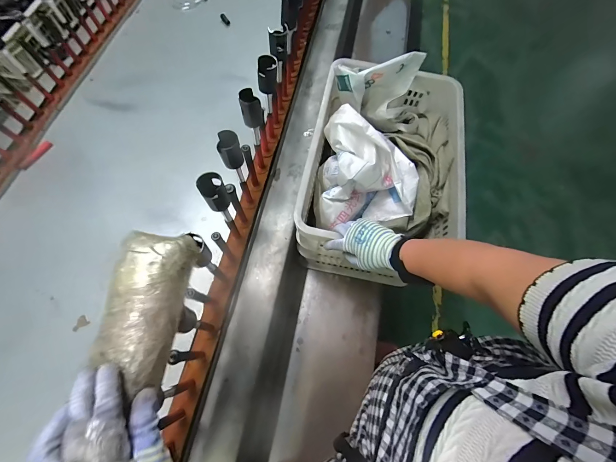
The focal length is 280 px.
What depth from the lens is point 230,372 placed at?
587mm

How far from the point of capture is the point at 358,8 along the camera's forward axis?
1558mm

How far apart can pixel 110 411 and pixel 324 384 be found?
0.614 m

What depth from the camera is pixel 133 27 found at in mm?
1054

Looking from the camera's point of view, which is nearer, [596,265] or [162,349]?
[596,265]

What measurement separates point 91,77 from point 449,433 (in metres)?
1.236

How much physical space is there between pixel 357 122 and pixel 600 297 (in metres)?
0.494

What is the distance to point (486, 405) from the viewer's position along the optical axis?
215 millimetres

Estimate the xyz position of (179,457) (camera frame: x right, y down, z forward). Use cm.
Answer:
(-23.6, 41.6, 51.7)

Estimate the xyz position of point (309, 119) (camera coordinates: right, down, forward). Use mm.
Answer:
(4, -351, 888)

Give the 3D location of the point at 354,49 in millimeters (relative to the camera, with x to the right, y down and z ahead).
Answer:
(231, -906, 1405)

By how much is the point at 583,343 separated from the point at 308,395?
68.7 centimetres

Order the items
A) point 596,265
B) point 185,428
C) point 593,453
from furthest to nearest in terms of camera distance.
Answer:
point 185,428 > point 596,265 > point 593,453

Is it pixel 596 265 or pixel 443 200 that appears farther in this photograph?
pixel 443 200

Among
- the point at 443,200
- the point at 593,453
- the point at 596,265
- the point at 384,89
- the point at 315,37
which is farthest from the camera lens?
the point at 315,37

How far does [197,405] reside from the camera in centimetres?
55.0

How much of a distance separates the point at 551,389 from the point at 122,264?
0.399m

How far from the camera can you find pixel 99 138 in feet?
2.732

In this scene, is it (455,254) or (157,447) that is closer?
(157,447)

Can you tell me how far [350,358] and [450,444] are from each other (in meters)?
0.605

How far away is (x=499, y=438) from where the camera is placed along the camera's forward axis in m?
0.191

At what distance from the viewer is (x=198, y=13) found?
3.751 feet

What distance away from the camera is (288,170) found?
803mm
